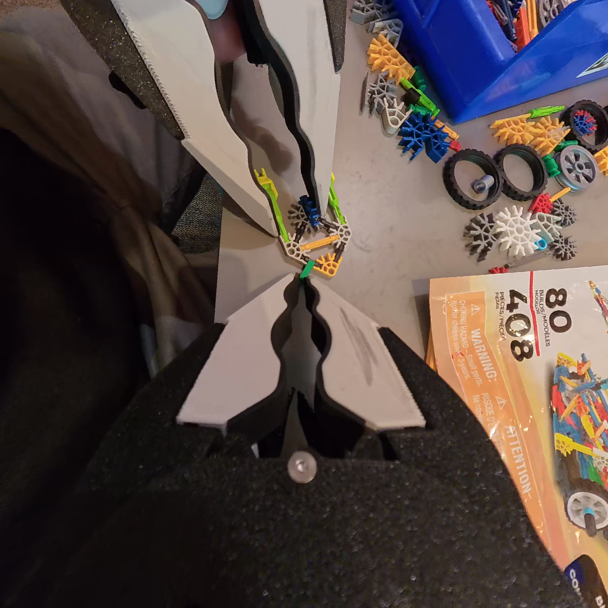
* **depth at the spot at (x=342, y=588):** 0.038 m
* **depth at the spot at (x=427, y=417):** 0.065 m
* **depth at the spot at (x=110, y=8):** 0.079 m
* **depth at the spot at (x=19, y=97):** 0.203 m
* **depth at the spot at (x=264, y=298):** 0.111 m
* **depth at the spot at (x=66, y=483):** 0.115 m
